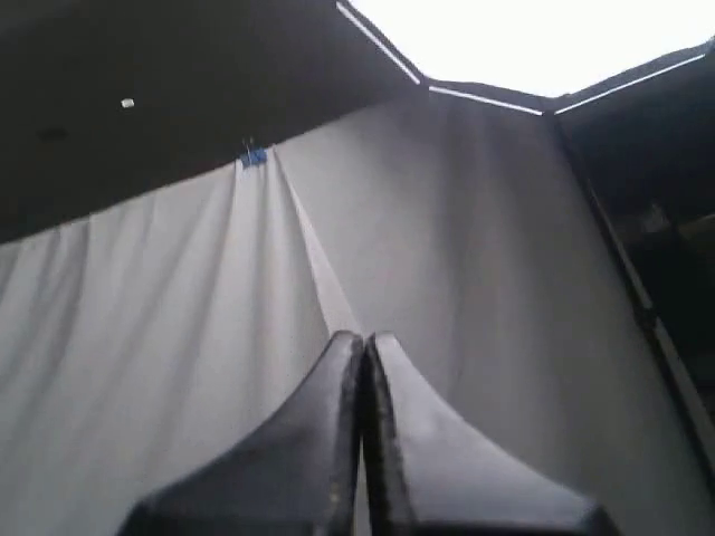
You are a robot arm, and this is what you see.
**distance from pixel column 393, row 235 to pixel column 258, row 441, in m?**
1.056 meters

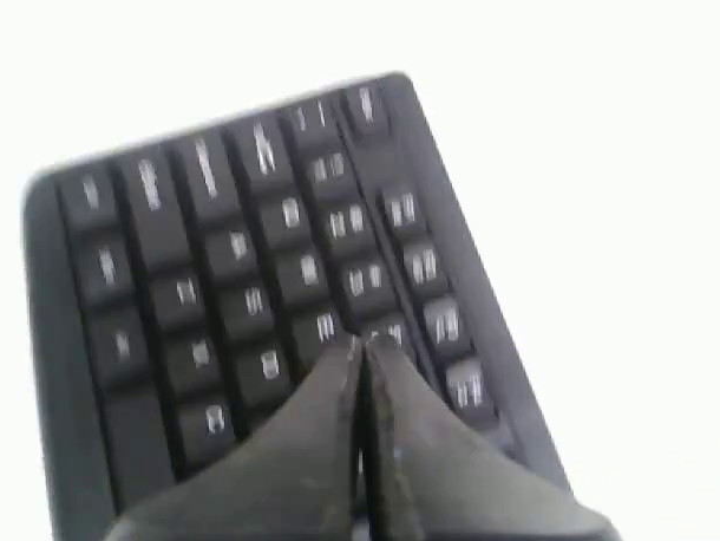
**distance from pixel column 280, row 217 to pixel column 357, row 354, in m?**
0.089 meters

